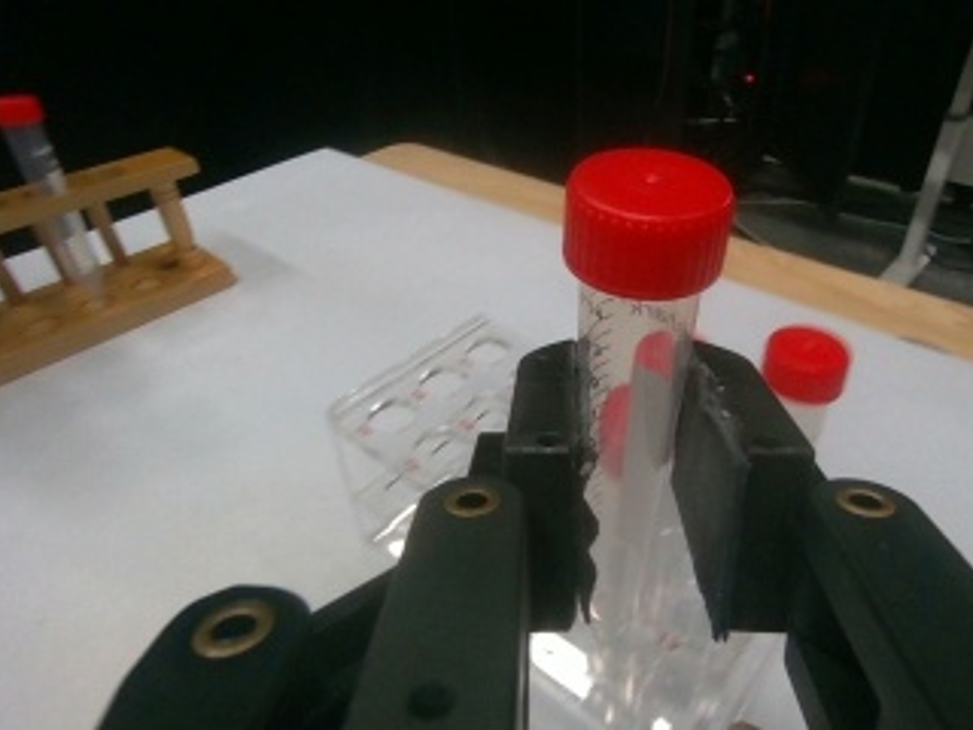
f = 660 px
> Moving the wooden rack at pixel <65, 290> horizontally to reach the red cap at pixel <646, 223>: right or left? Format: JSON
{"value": "right"}
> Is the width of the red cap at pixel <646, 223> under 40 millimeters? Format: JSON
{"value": true}
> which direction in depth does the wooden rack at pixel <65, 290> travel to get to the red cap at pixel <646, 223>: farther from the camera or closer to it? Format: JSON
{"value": "closer"}
